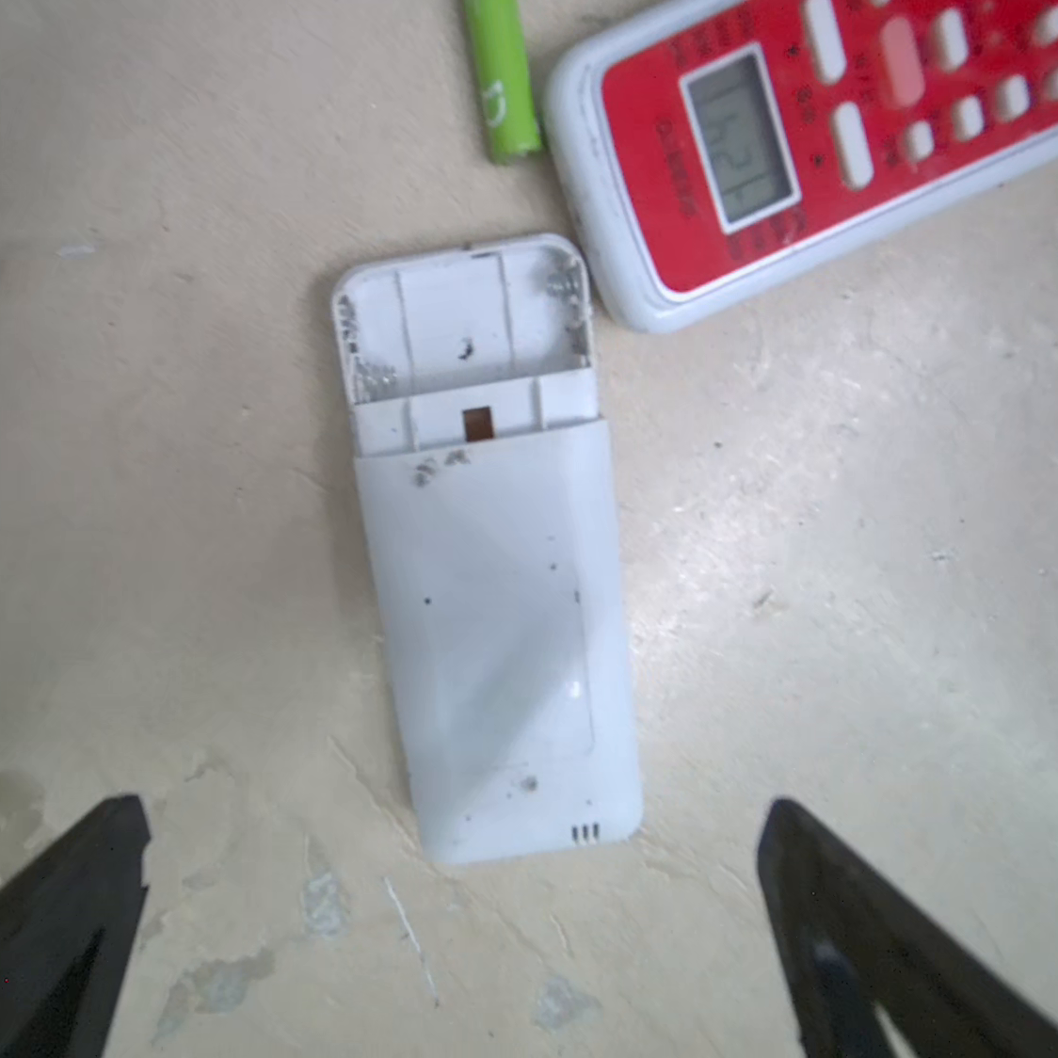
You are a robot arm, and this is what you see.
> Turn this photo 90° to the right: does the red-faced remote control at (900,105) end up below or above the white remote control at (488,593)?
below
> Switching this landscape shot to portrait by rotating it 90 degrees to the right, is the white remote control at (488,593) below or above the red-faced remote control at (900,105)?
above
